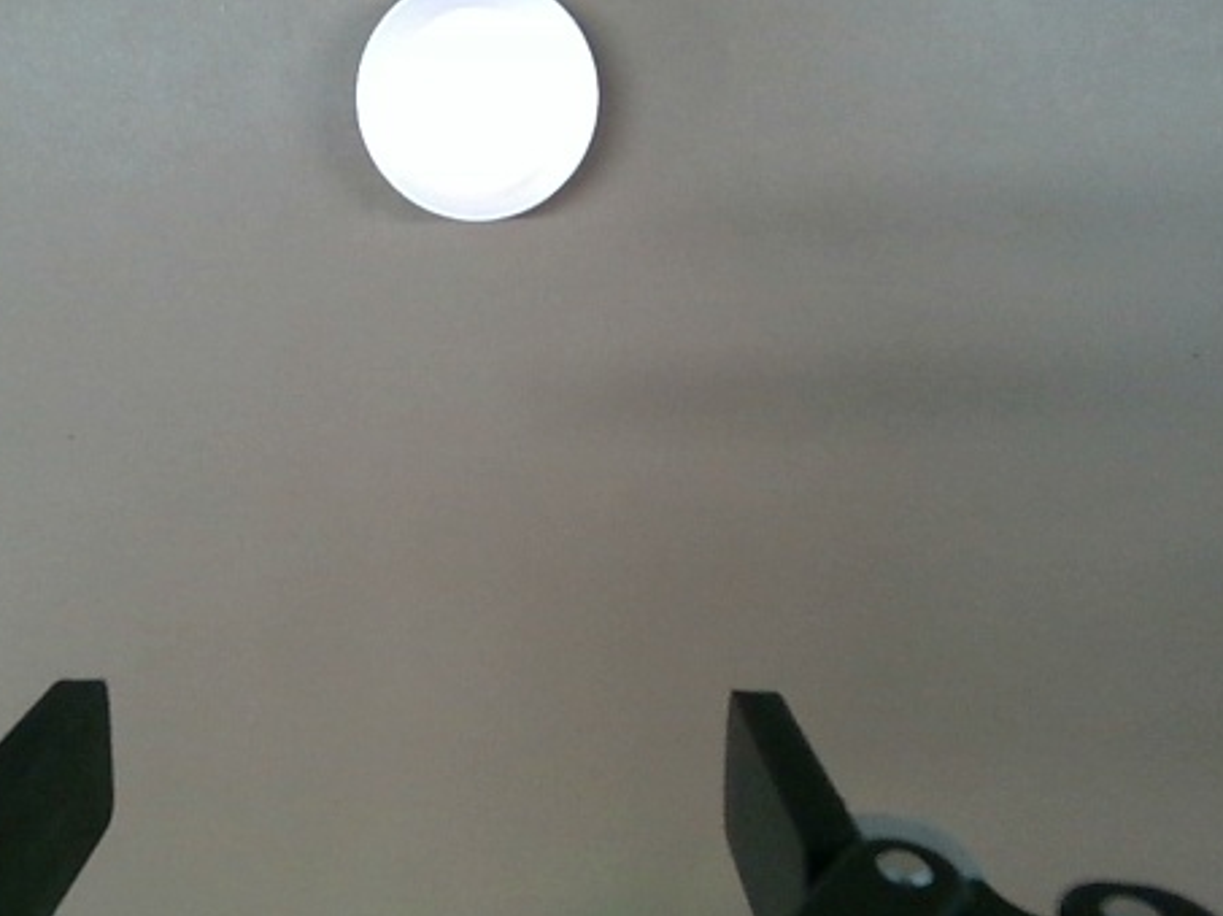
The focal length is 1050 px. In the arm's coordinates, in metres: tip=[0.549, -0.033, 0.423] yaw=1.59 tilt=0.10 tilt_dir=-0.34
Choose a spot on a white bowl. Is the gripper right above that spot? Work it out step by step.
White bowl: at (473, 71)
Spot straight below the gripper: (494, 329)
Offset right in the picture ≈ -0.007 m
Offset up in the picture ≈ 0.136 m
Picture right, in the arm's axes = (cos(yaw), sin(yaw)) = (cos(1.59), sin(1.59)) = (-0.019, 1.000)
Picture up, in the arm's axes = (-sin(yaw), cos(yaw)) = (-1.000, -0.019)
Move = offset right × picture right + offset up × picture up = -0.007 × (-0.019, 1.000) + 0.136 × (-1.000, -0.019) = (-0.136, -0.010) m
Target = tip + move = (0.549, -0.033) + (-0.136, -0.010) = (0.413, -0.043) m
Length of the move = √((-0.136)² + (-0.010)²) = 0.136 m
Lined up (within 0.02 m)? 0.136 ≥ 0.02, so no
